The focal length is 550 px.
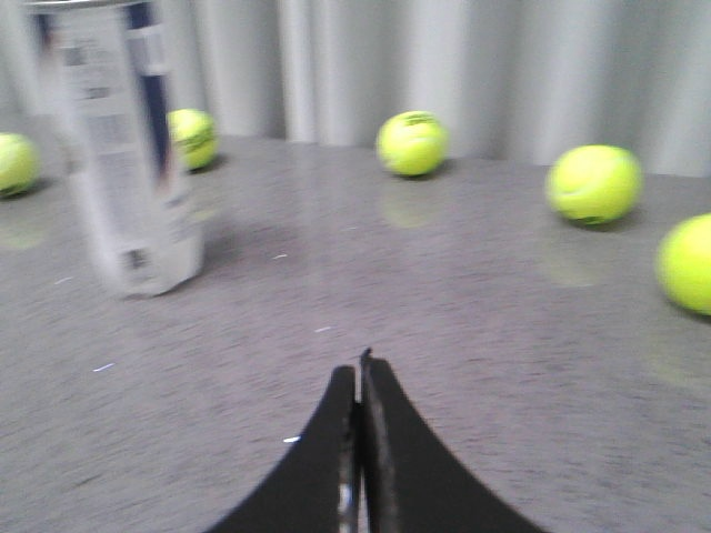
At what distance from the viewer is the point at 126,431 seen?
30.8cm

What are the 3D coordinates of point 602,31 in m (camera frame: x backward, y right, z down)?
(-0.530, 0.241, -0.213)

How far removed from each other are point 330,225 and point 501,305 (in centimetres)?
18.5

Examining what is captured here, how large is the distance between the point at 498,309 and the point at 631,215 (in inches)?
7.78

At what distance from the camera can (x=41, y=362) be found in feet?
1.189

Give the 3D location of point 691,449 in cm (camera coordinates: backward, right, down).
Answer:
(-27.8, 17.2, 9.9)

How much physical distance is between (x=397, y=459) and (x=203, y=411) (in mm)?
265

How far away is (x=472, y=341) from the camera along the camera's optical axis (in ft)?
1.173

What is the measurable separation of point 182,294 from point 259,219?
0.132 meters

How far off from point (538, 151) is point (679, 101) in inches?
5.55

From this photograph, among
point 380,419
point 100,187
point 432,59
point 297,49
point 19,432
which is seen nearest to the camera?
point 380,419

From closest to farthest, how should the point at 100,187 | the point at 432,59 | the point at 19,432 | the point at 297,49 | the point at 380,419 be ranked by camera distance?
the point at 380,419 → the point at 19,432 → the point at 100,187 → the point at 432,59 → the point at 297,49

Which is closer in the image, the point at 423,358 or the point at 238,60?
the point at 423,358

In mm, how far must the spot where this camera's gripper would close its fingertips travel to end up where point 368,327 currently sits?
261

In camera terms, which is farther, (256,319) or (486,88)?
(486,88)

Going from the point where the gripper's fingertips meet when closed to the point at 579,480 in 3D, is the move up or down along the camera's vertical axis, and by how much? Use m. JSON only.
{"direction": "down", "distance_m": 0.077}

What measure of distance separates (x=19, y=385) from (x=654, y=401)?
377 mm

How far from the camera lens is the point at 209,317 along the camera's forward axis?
15.59 inches

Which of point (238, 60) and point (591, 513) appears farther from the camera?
point (238, 60)

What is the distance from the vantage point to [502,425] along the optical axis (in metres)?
0.297

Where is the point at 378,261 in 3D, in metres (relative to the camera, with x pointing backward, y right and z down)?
(-0.450, 0.022, 0.006)

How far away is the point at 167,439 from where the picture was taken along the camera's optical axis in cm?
30.1

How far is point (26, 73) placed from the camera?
2.869ft

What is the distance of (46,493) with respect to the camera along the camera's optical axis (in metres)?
0.275

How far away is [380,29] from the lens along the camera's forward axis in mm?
624

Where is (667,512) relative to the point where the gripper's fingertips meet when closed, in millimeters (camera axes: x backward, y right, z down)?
(-133, 140, 85)

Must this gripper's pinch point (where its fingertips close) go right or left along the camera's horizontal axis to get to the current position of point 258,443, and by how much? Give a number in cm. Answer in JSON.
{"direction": "left", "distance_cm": 5.3}
